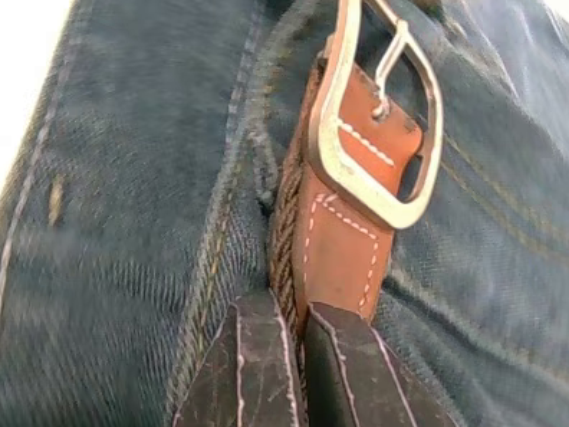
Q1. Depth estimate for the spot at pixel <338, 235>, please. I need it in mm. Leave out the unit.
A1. 113

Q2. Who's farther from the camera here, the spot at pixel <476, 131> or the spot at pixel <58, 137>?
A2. spot at pixel <476, 131>

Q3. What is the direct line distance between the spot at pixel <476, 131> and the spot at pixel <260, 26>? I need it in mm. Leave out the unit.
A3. 74

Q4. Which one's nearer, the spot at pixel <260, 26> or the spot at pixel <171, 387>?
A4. spot at pixel <171, 387>

